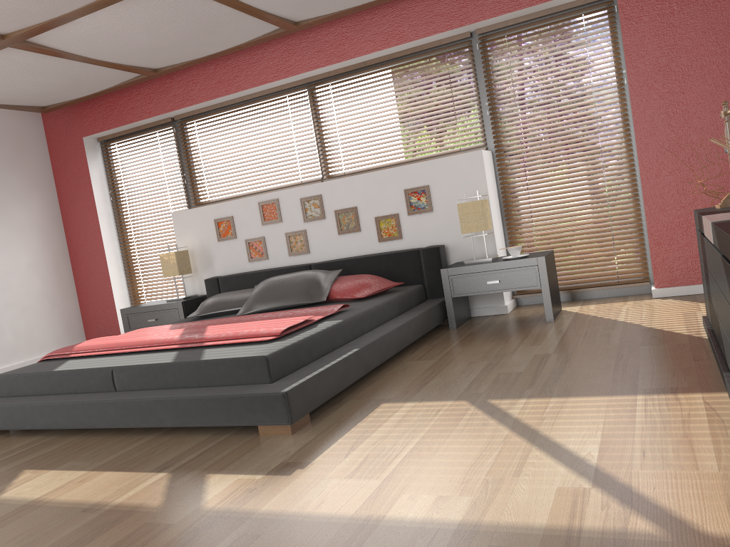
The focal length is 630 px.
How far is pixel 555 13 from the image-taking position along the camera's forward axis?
449 centimetres

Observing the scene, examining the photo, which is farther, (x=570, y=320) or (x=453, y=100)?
(x=453, y=100)

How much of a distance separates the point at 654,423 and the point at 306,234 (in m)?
3.53

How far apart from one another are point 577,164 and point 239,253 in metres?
2.85

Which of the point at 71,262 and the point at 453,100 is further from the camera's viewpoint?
the point at 71,262

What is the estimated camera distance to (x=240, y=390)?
270cm

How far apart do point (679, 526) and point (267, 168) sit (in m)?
4.70

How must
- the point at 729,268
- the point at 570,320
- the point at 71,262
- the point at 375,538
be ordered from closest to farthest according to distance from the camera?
the point at 375,538 < the point at 729,268 < the point at 570,320 < the point at 71,262

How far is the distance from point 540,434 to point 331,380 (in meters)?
1.05

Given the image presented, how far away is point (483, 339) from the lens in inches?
151

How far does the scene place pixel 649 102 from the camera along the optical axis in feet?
13.6

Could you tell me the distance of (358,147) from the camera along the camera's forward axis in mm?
5229

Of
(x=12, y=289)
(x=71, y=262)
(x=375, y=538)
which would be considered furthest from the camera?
(x=71, y=262)

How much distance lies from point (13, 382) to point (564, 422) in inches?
114

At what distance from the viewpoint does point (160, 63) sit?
5.16 m

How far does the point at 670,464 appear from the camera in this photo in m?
1.77

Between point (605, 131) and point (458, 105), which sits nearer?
point (605, 131)

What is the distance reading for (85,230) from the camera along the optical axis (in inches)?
250

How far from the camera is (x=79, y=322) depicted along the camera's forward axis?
6517 mm

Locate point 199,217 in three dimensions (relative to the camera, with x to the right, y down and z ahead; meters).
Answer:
(-1.48, -0.50, 5.63)

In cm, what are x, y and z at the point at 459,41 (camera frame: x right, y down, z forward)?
(72, -176, 479)

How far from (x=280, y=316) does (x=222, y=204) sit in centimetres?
204

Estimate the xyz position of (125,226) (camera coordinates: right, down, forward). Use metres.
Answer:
(-2.41, -0.47, 6.35)
